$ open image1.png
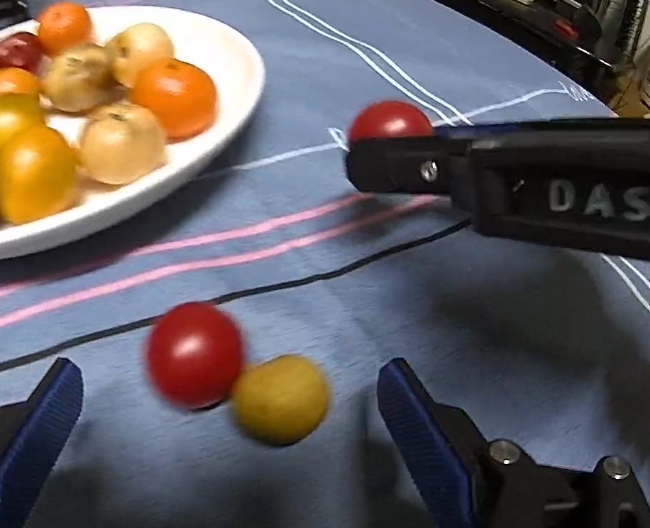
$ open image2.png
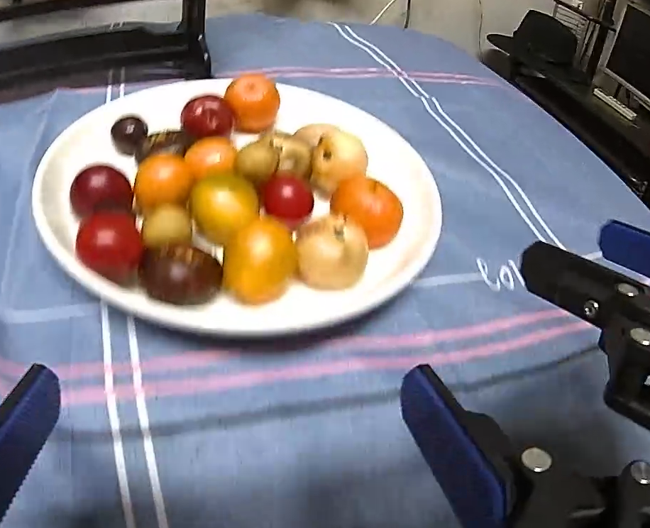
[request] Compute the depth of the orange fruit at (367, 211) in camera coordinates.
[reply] 243 mm.
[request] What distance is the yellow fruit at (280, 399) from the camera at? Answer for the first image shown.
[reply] 117 mm.
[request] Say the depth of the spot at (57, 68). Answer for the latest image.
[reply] 324 mm.
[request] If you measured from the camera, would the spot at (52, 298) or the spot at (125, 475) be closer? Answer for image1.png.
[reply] The spot at (125, 475).
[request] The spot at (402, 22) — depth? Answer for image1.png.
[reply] 350 mm.
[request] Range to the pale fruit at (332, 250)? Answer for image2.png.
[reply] 216 mm.
